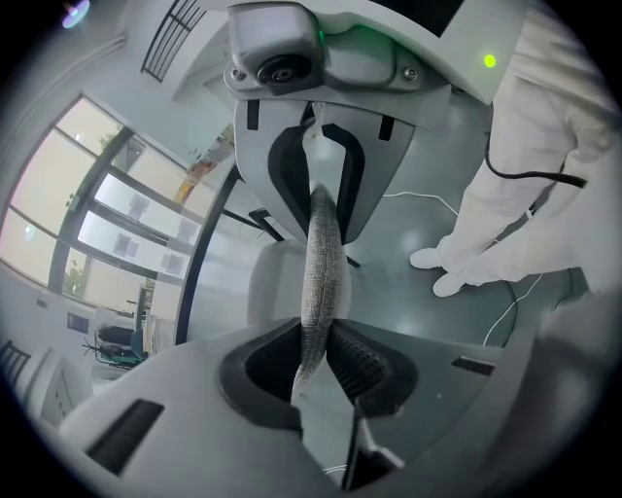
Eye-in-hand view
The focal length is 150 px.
Query: Is pixel 212,209 less than 2 ft away from where the picture was taken?
Result: Yep
Query: Now find how far pixel 326,180 is from pixel 201,301. Give it in feet.
Result: Around 6.9 ft
Query: distance camera pixel 198,141
Give it in feet.
Result: Around 8.7 ft
Query: Pixel 242,226 from pixel 212,209, distance (feet)?
Result: Around 4.6 ft
Query: Which sits closer to the camera, pixel 229,147 or pixel 326,180, in this frame?
Result: Pixel 326,180
